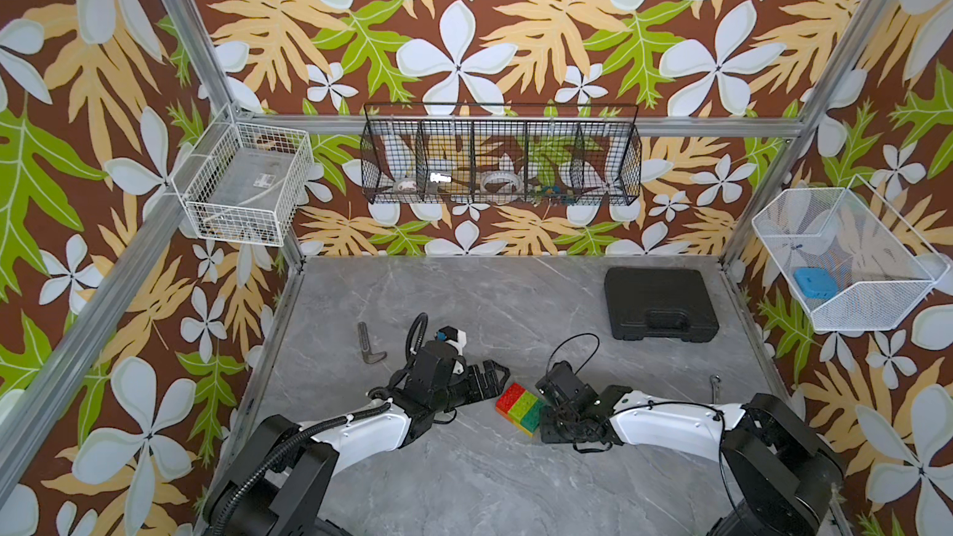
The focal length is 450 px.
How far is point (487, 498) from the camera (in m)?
0.845
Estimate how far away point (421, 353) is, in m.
0.701
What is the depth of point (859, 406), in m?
0.818
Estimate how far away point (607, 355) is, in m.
1.045
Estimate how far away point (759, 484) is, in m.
0.459
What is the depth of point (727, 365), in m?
1.020
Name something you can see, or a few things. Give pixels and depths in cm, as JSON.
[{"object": "blue object in basket", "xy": [816, 283], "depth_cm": 81.8}, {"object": "grey metal tool", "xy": [369, 357], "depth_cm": 102.6}, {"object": "black plastic tool case", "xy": [683, 307], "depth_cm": 104.8}]
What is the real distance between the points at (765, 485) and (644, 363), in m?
0.590
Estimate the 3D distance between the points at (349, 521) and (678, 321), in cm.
81.0
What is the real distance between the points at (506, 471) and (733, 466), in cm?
48.3
